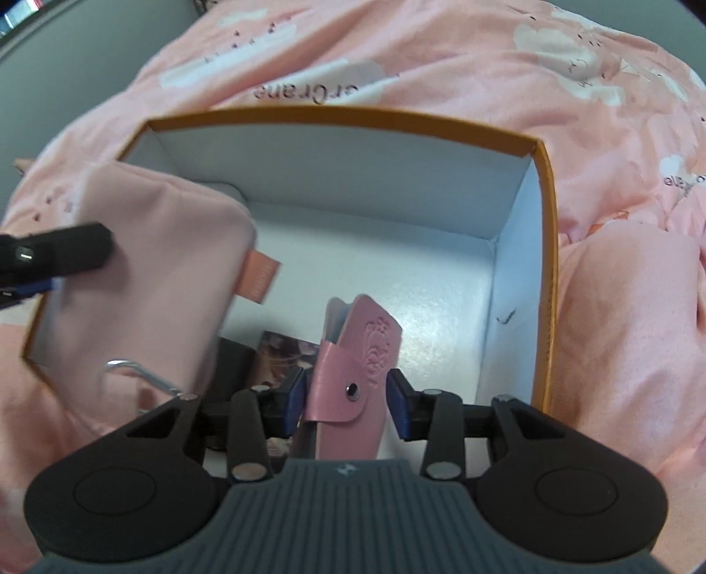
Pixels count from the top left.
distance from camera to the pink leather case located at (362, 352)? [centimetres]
Around 14.1 centimetres.
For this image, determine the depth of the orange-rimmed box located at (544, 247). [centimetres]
I'd say 13.9 centimetres.
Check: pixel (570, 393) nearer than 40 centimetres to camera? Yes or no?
yes
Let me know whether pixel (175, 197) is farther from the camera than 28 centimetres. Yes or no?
no
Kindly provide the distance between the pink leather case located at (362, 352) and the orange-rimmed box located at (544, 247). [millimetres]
Roughly 102 millimetres in a straight line.
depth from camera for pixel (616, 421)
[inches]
The camera is 4.5 inches from pixel (616, 421).
